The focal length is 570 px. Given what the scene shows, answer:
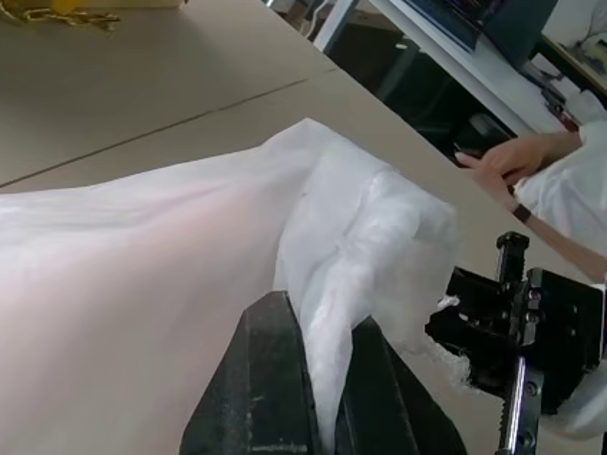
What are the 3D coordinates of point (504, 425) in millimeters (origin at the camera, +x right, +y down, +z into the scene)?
(68, 67, 195)

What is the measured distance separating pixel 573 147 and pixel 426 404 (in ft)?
3.453

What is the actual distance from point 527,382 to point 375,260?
147mm

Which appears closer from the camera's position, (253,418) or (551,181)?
(253,418)

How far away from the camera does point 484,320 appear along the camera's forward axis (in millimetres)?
224

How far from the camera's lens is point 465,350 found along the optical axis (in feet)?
0.736

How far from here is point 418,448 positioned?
61 millimetres

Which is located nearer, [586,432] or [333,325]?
[333,325]

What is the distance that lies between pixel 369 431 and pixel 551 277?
0.173 meters

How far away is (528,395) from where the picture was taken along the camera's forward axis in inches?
7.79

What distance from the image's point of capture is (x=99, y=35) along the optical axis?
0.396 m

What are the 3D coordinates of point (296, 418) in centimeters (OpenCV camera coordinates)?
(-0.1, 2.1, 6.0)

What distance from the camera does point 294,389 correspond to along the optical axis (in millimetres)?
64

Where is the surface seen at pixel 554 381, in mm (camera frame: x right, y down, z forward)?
(87, 54, 204)

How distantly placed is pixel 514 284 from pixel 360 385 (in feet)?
0.605

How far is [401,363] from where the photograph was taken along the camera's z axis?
6.9 centimetres

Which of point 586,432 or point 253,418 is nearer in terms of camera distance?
point 253,418

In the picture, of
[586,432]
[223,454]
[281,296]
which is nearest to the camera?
[223,454]

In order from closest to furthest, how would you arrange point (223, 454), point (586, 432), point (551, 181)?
point (223, 454)
point (586, 432)
point (551, 181)

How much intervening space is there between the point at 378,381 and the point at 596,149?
3.395 ft

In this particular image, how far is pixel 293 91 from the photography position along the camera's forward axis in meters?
0.527

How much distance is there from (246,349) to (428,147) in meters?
0.603

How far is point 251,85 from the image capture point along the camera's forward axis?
0.484 m
